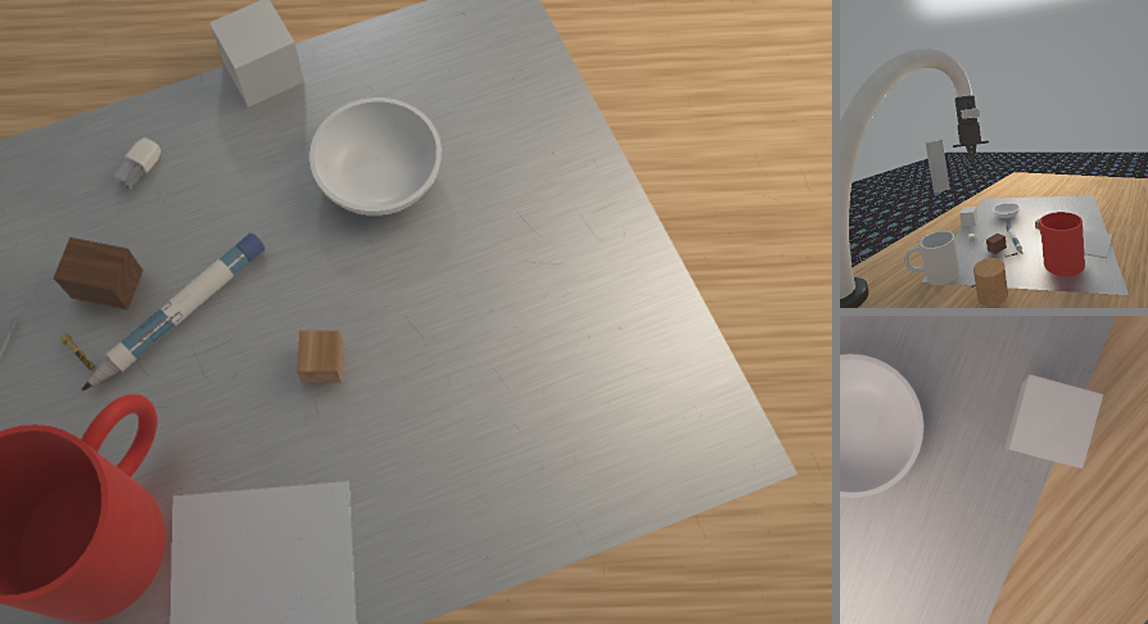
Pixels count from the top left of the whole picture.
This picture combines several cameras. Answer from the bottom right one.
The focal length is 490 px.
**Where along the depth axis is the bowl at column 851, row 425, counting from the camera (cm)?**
about 29.2 cm

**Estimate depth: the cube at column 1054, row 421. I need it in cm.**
about 26.0 cm

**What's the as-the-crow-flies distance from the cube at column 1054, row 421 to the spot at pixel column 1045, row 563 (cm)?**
about 9.6 cm

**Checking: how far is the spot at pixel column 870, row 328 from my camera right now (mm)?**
about 294 mm

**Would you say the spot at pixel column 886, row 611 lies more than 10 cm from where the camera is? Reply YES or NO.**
YES

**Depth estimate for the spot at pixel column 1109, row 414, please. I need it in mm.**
about 303 mm

